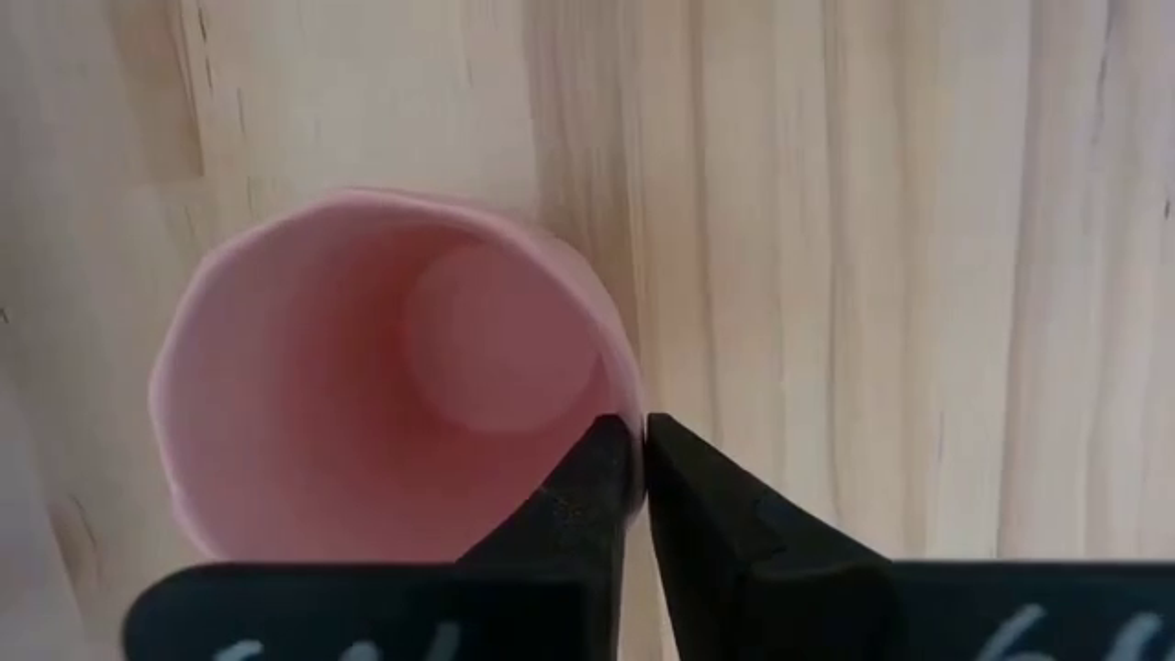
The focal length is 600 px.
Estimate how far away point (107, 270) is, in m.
0.207
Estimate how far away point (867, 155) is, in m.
0.182
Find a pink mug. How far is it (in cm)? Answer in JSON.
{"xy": [393, 364], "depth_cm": 19.0}
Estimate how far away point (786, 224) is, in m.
0.188
